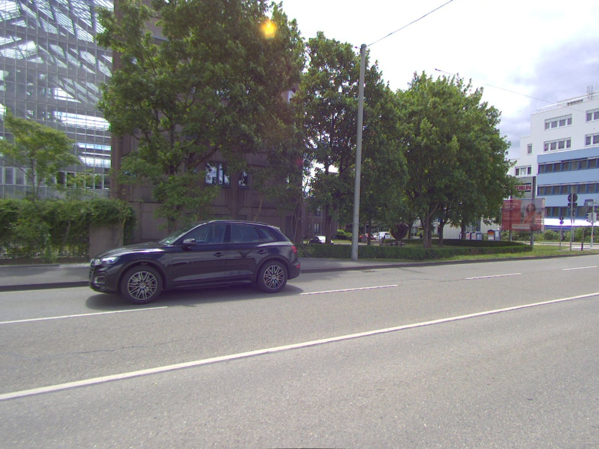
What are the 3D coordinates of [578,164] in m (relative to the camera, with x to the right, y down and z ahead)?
(44.42, -9.16, 57.62)

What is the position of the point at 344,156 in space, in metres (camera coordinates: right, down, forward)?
(2.66, -3.82, 21.67)

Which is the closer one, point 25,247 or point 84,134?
point 25,247

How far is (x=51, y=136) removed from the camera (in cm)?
1162

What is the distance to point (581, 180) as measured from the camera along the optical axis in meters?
57.2

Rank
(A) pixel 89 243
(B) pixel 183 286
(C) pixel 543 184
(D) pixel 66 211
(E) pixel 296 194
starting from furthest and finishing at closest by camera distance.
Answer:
(C) pixel 543 184
(E) pixel 296 194
(A) pixel 89 243
(D) pixel 66 211
(B) pixel 183 286

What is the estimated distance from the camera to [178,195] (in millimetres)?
14493

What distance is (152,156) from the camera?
1531 cm

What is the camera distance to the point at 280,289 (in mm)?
8664

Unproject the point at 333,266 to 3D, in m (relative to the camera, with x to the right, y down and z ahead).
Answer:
(1.20, 1.42, 12.94)

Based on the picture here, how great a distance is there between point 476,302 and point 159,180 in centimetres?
1271

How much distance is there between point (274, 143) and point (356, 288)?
790 centimetres

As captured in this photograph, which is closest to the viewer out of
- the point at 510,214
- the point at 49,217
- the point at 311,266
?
the point at 311,266

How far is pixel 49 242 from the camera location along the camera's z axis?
547 inches

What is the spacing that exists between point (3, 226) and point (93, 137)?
2840 centimetres

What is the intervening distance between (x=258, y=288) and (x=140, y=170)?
7467 millimetres

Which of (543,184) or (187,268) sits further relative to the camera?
(543,184)

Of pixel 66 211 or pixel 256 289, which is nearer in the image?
pixel 256 289

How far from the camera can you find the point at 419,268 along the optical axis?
43.0ft

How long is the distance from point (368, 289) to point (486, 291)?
2.80 m

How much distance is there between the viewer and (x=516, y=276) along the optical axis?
11.2m

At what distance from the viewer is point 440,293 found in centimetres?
836

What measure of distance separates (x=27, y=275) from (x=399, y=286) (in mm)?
9274
